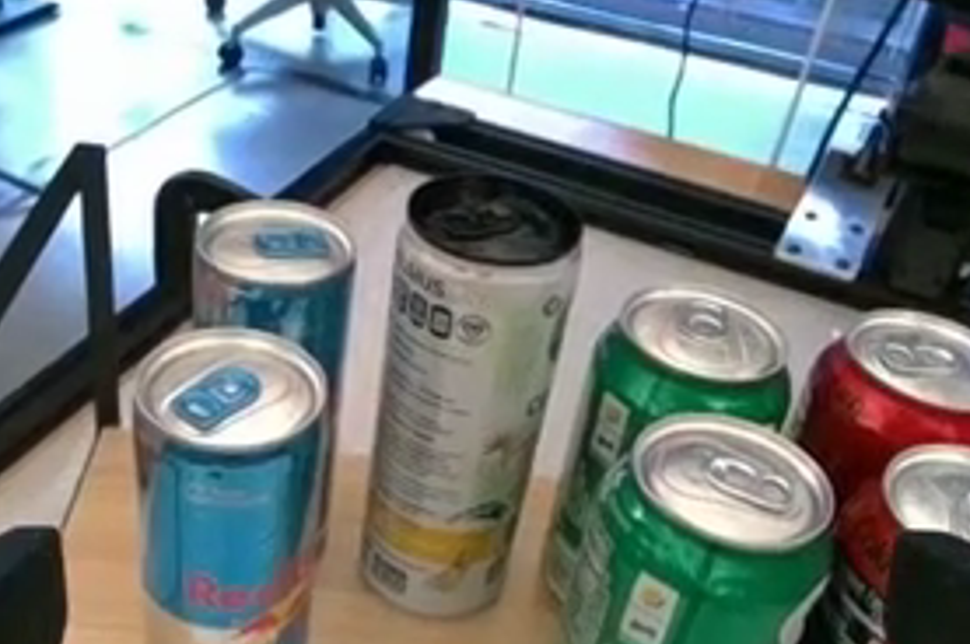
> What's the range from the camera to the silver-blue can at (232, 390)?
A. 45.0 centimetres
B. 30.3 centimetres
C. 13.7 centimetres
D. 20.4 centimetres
B.
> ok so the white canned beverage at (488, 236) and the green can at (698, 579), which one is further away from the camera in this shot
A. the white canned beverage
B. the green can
A.
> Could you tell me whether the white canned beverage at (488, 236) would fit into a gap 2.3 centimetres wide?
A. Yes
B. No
B.
